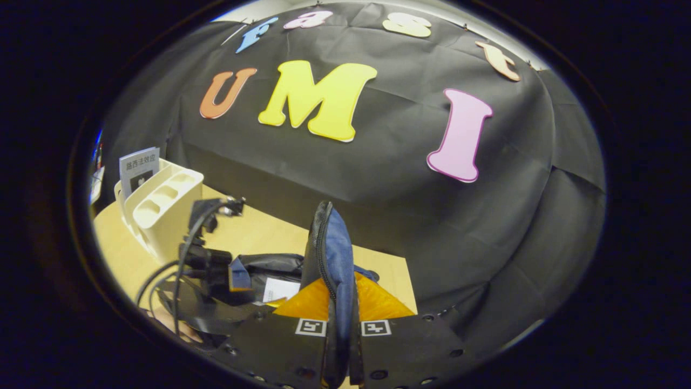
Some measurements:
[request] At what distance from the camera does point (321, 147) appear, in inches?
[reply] 19.7
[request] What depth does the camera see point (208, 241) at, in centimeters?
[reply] 40.7
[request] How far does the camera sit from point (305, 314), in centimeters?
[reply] 7.8
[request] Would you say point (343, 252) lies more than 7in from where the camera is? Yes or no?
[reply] No
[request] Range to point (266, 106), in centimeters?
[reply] 47.8
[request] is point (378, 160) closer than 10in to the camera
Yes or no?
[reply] No
